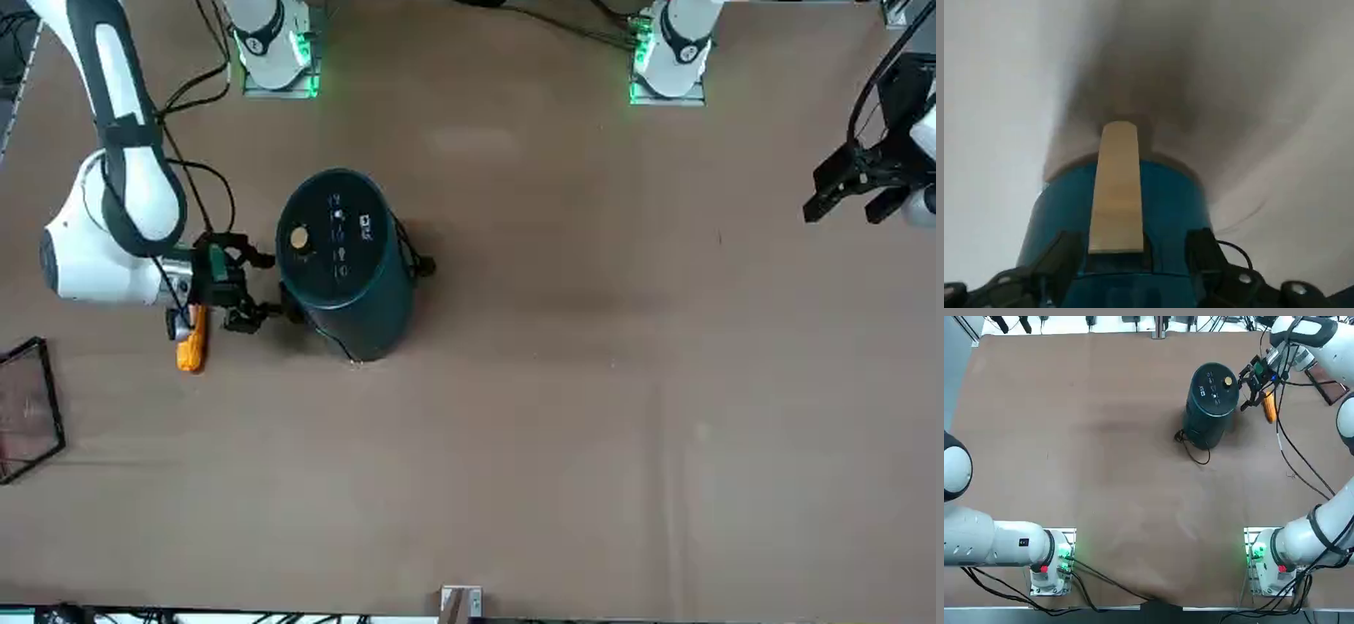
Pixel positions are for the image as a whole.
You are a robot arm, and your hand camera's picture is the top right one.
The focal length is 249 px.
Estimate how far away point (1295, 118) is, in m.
0.261
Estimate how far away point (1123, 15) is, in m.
0.184
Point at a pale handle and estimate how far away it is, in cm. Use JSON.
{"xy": [1115, 189], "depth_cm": 17.9}
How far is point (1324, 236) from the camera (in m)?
0.449
